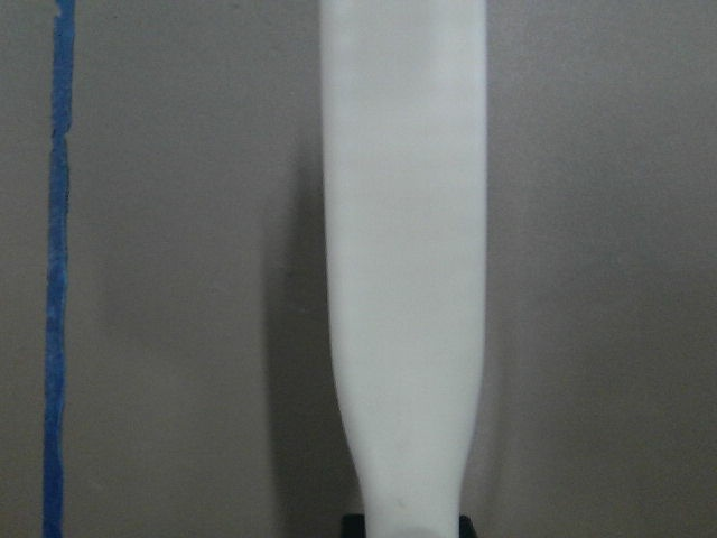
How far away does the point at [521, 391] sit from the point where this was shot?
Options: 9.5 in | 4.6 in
9.5 in
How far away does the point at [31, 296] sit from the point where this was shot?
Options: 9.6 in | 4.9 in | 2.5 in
9.6 in
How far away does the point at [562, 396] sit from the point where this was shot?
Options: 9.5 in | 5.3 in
9.5 in
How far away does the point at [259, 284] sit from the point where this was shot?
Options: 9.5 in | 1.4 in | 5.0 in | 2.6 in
9.5 in
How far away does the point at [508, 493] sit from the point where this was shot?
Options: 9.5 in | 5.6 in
9.5 in
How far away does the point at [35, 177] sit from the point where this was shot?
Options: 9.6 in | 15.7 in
9.6 in
